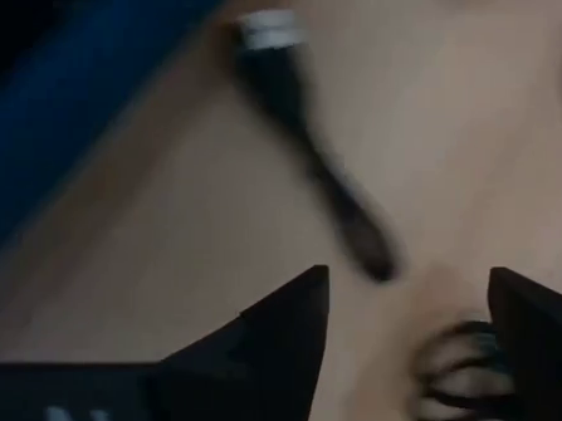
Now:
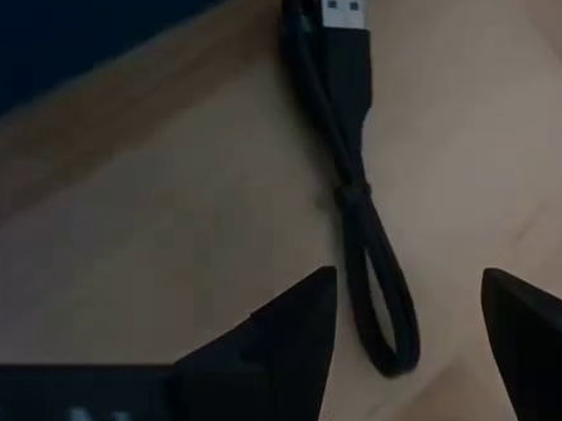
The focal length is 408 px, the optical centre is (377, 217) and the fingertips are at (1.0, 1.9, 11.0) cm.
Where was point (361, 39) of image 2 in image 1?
[279, 58]
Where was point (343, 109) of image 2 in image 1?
[291, 109]
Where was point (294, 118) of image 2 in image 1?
[261, 122]
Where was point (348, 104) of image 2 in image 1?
[291, 108]
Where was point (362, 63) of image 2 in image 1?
[290, 71]
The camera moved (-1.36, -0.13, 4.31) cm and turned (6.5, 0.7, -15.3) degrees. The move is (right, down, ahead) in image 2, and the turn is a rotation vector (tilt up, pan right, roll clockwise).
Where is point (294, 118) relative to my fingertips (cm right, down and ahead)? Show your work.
Match in image 1: (261, 122)
Lens distortion: small
With the camera's turn undone = (261, 122) rotated by (-6.5, -0.7, 15.3) degrees = (281, 142)
Shift in y = 142 − 118 = 24 px
Pixels from centre = 142 − 217 = -75 px
Depth = (focal length × move down − pixels from centre × move ahead) ÷ shift = (408 × (-0.13) − (-75) × 4.31) ÷ 24 = (-53.04 − (-323.25)) ÷ 24 = 270.21 ÷ 24 = 11.3 cm
Right of the camera = (x − centre x) × depth ÷ focal length = (294 − 377) × 11.3 ÷ 408 = -2.3 cm
Down from the camera = (y − centre y) × depth ÷ focal length = (118 − 217) × 11.3 ÷ 408 = -2.7 cm
From the fingertips = (right, down, depth) − fingertips = (-2.3, -2.7, 11.3) − (1.0, 1.9, 11.0) = (-3.3, -4.6, 0.3) cm
Between the fingers? no
